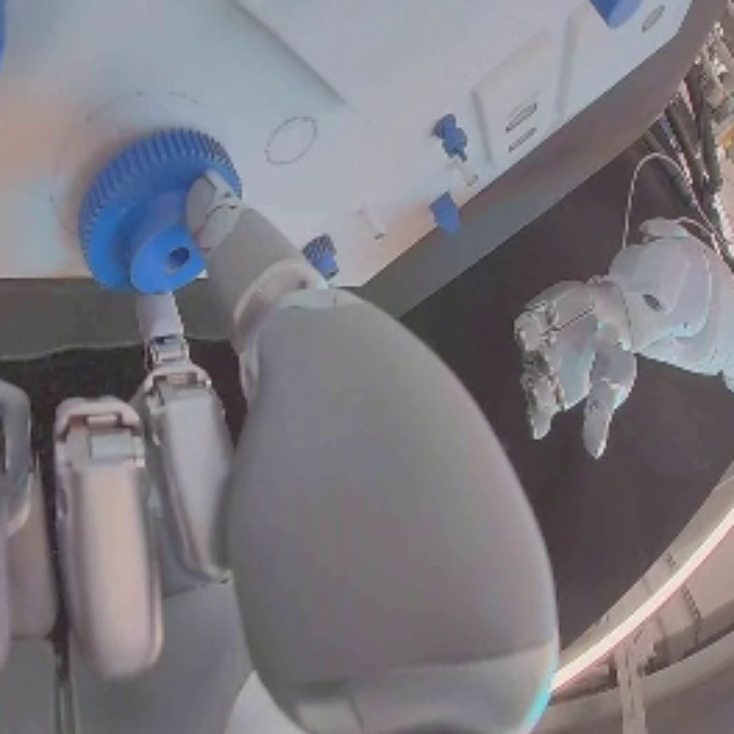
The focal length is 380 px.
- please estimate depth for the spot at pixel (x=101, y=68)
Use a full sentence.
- The depth of the spot at pixel (x=101, y=68) is 6.5 centimeters.
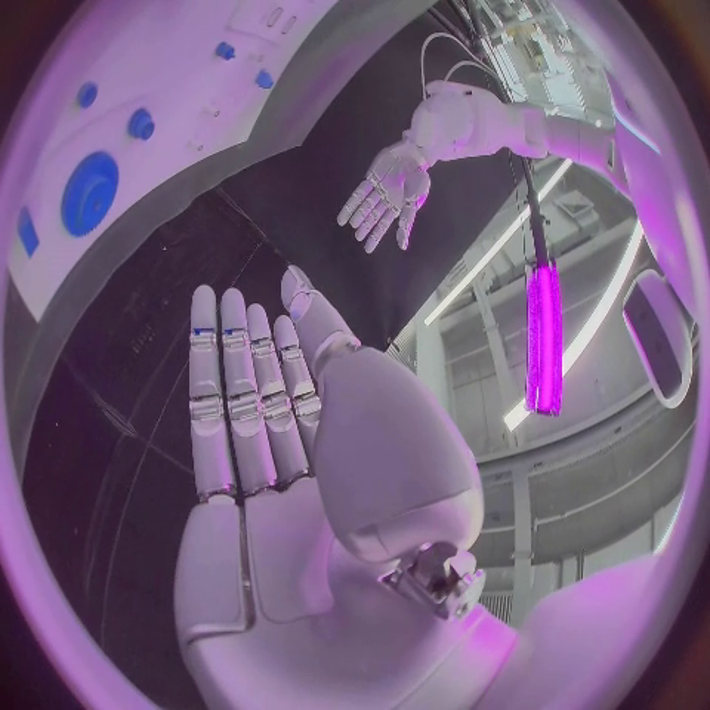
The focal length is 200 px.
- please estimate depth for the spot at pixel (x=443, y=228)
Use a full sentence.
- The depth of the spot at pixel (x=443, y=228) is 104.1 centimeters.
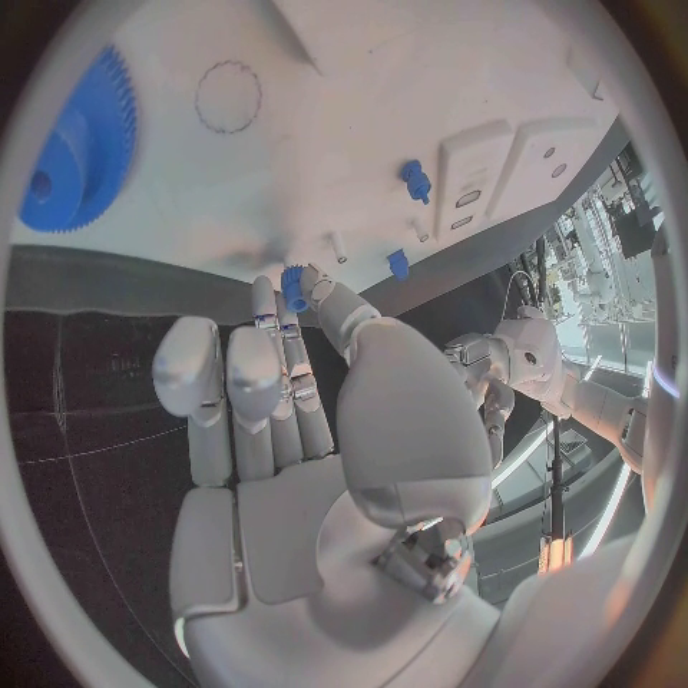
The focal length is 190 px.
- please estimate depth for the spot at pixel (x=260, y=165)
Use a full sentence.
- The depth of the spot at pixel (x=260, y=165) is 6.8 centimeters.
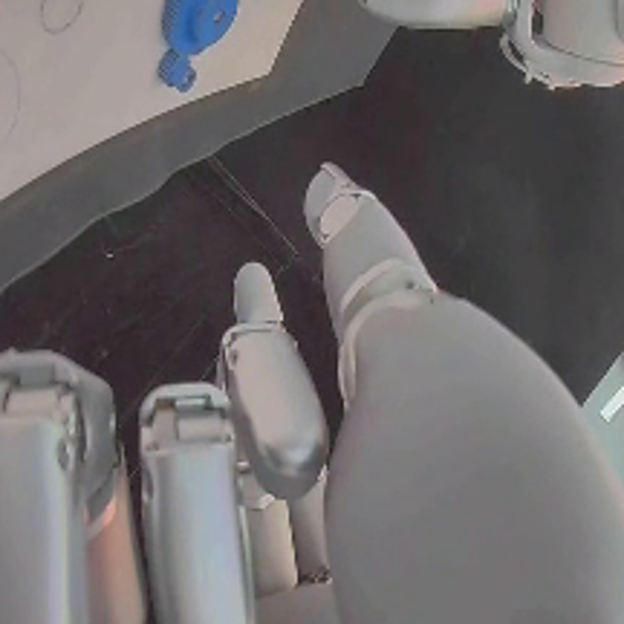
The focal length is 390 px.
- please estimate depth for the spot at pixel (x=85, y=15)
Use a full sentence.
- The depth of the spot at pixel (x=85, y=15) is 16.1 centimeters.
